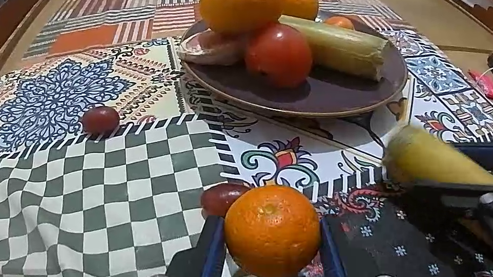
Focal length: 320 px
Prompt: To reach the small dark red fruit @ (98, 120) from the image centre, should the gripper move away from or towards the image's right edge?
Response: away from

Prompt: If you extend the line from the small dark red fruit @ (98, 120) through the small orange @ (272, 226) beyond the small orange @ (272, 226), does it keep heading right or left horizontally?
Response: right

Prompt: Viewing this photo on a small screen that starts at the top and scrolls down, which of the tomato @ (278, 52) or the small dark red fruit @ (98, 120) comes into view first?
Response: the tomato

